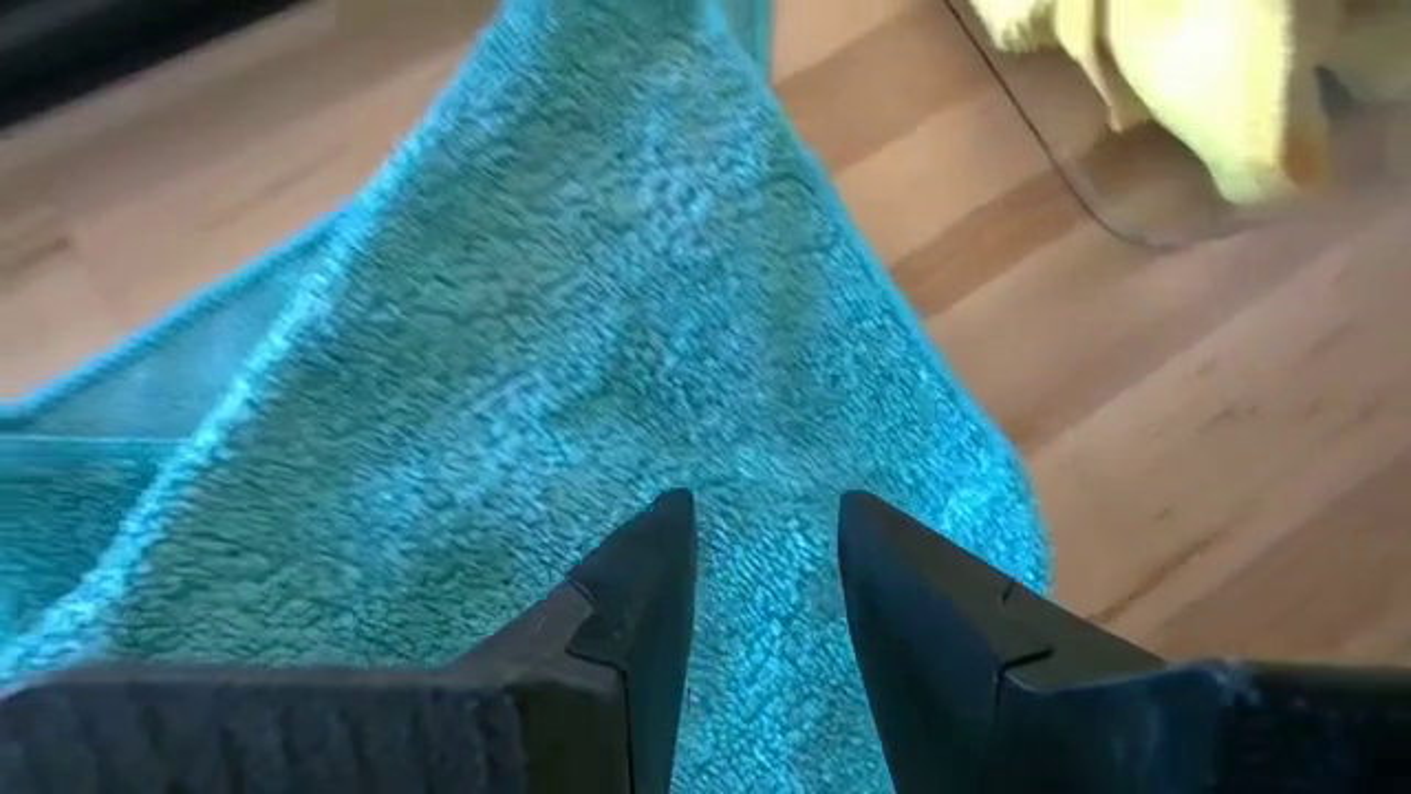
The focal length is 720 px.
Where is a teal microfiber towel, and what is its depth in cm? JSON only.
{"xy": [585, 323], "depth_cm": 15.7}
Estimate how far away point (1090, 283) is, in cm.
18.4
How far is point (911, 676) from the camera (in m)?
0.078
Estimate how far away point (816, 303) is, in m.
0.169
